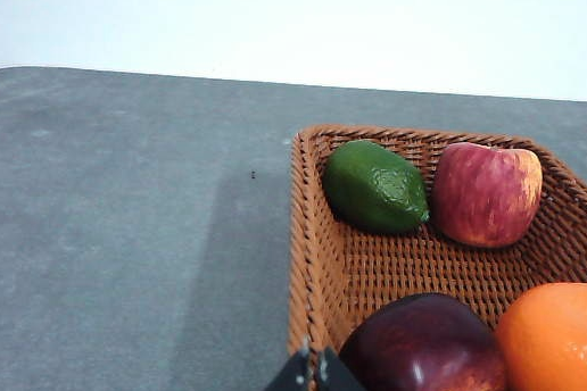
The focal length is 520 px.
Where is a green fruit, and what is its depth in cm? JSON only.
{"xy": [374, 186], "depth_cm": 34.7}
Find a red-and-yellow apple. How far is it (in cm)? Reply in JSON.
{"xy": [486, 194], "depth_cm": 33.1}
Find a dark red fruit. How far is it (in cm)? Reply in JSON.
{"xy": [428, 362], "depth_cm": 19.7}
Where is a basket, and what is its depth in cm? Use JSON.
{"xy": [315, 265], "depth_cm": 24.6}
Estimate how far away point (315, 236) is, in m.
0.267
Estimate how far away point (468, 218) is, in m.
0.341
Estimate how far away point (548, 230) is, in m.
0.354
